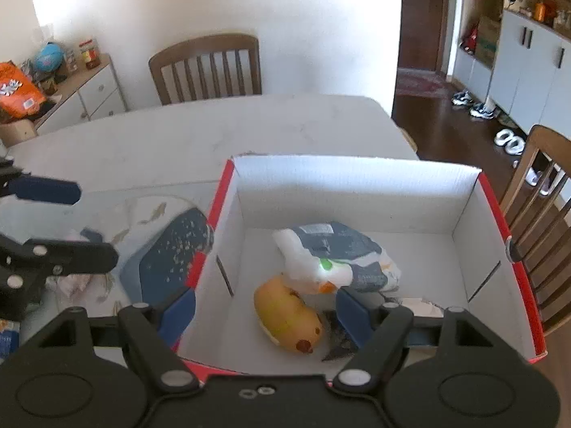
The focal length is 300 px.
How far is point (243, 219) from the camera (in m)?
0.361
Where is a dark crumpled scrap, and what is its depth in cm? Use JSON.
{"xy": [338, 343], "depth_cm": 24.6}
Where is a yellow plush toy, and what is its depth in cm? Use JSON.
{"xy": [286, 321], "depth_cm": 24.6}
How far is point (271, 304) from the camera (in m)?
0.255
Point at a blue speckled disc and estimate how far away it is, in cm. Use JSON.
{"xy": [173, 256], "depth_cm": 36.3}
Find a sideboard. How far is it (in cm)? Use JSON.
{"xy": [84, 95], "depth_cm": 95.0}
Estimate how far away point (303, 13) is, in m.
0.985
